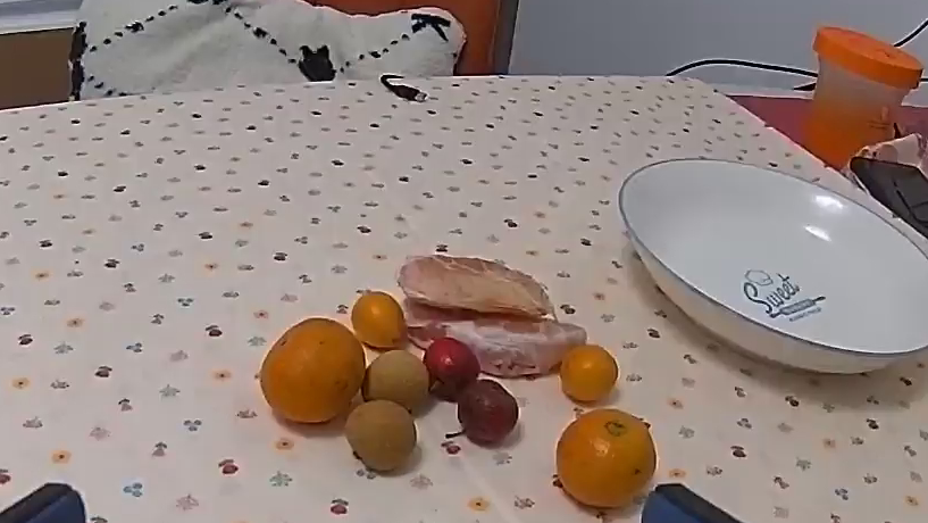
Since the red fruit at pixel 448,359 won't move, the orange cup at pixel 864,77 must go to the left in the image to meet it.
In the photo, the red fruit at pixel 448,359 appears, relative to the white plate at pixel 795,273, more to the left.
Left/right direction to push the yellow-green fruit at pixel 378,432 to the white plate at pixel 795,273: right.
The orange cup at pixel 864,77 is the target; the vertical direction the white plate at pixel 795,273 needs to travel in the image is up.
